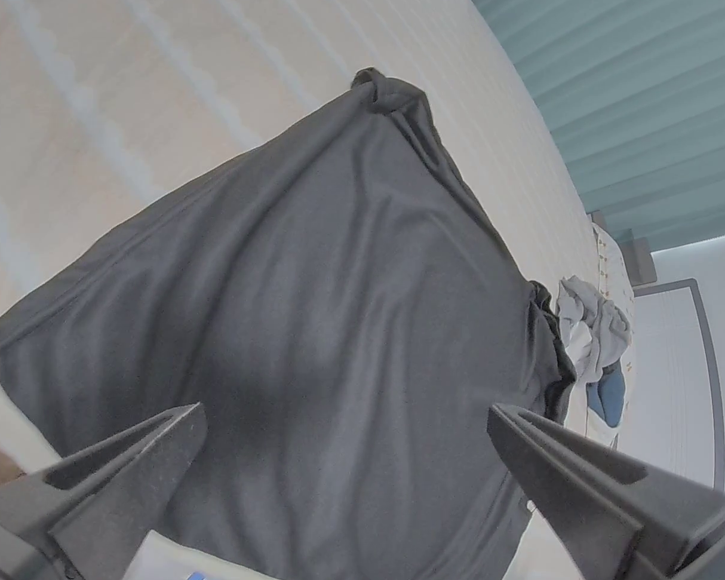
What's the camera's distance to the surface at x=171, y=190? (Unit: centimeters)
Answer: approx. 14.8 cm
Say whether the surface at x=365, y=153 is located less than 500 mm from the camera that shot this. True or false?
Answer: true
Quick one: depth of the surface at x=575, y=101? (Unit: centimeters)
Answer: approx. 111.2 cm
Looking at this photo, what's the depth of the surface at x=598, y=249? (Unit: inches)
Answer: approx. 45.3 in
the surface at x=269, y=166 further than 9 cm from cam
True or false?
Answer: true
